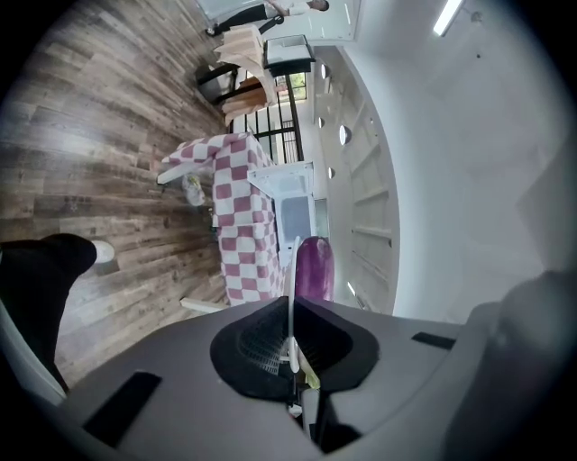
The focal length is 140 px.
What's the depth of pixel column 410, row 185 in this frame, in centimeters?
141.0 centimeters
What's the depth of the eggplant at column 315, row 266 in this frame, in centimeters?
14.0 centimeters
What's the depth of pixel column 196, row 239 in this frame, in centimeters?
104.9 centimeters
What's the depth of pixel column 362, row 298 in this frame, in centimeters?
462.8 centimeters
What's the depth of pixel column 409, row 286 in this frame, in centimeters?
151.4 centimeters
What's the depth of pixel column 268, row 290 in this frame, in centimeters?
60.6 centimeters
